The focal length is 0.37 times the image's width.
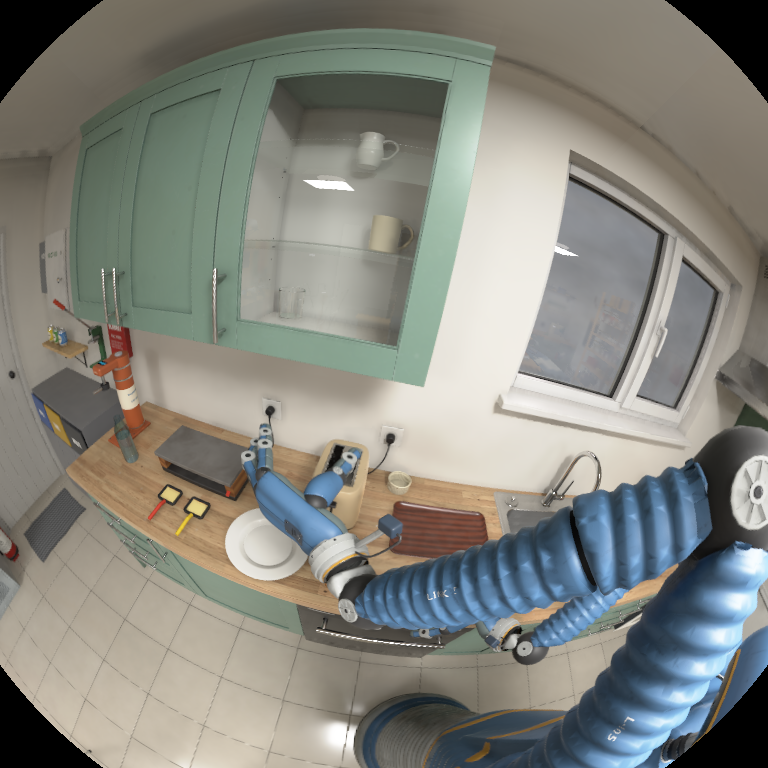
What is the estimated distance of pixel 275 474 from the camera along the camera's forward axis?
40.4cm

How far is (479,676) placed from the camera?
0.927 meters

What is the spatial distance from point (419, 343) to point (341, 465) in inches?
10.94

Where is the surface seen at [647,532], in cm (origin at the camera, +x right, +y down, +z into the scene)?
(17.2, 9.7, 11.2)

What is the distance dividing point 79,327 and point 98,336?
0.336 m

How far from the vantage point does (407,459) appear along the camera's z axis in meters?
1.118

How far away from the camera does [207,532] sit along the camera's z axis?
2.338 feet

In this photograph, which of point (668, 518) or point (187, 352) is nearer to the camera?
point (668, 518)

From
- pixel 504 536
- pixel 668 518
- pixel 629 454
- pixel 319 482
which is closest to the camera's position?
pixel 668 518

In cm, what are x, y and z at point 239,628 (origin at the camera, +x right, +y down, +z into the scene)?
(-78.1, 132.2, 100.7)

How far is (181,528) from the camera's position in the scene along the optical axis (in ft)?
2.200

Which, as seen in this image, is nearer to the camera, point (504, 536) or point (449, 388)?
point (504, 536)

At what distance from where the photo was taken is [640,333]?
863mm

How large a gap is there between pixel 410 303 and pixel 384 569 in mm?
756

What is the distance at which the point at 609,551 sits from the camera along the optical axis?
0.128 meters

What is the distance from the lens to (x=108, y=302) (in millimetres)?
599

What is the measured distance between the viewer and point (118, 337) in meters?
0.981

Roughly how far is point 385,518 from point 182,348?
1156 millimetres

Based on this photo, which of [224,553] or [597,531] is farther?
[224,553]

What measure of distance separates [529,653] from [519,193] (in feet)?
3.783

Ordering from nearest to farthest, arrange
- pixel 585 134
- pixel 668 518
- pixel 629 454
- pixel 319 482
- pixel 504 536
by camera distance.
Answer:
pixel 668 518, pixel 504 536, pixel 319 482, pixel 585 134, pixel 629 454

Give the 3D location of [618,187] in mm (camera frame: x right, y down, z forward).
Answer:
(864, -724, 622)

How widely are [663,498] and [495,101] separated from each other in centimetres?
103.3
